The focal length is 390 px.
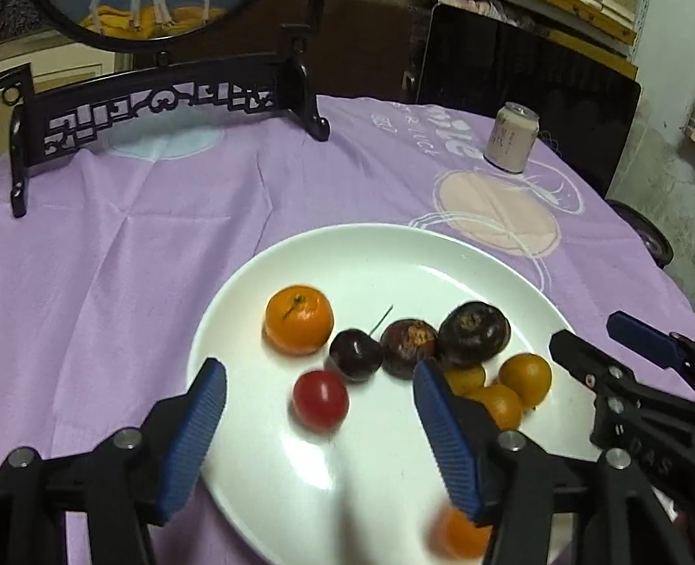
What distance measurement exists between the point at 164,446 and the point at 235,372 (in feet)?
0.429

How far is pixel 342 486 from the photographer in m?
0.178

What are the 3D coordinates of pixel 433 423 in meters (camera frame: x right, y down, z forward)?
(0.025, 0.041, 0.104)

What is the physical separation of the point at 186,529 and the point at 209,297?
154 millimetres

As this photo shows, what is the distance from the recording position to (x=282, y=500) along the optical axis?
162mm

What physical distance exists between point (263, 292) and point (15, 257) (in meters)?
0.235

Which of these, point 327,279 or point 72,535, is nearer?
point 72,535

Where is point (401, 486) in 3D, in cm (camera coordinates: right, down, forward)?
(3.0, 10.8, 18.3)

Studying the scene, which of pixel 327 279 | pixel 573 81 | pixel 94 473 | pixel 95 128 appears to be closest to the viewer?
pixel 94 473

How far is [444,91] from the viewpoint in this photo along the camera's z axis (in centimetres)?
106.2

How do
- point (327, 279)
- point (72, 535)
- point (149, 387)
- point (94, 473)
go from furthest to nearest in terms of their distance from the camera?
point (327, 279) > point (149, 387) > point (72, 535) > point (94, 473)

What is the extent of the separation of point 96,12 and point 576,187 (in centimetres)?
66.2

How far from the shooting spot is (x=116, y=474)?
0.201ft

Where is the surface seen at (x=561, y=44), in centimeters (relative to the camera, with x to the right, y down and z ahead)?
(74.6, -78.3, 96.7)

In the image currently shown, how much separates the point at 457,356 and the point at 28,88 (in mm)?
459

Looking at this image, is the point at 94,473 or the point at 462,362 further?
the point at 462,362

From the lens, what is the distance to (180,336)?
0.225 m

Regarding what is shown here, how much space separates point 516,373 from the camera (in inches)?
8.39

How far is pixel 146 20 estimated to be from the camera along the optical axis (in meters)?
0.289

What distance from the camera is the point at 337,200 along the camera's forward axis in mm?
366

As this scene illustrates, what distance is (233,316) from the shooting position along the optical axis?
21.5 centimetres

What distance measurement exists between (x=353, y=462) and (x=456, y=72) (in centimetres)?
115.6
